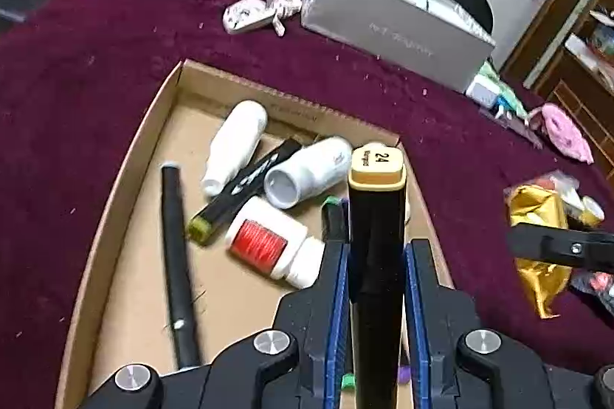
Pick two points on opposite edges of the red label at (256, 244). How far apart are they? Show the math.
True size ≈ 2.7 cm
Opposite edges: (237, 231), (278, 259)
Size in pixels = √((278 - 237)² + (259 - 231)²) = 50 px
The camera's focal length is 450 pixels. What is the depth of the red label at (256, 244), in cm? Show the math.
Distance = focal length × true size / size in pixels = 450 × 2.7 / 50 = 24.3 cm
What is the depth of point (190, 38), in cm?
43.0
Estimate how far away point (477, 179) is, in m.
0.51
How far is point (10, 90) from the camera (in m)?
0.24
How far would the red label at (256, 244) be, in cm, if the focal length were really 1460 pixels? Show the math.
Distance = focal length × true size / size in pixels = 1460 × 2.7 / 50 = 78.8 cm
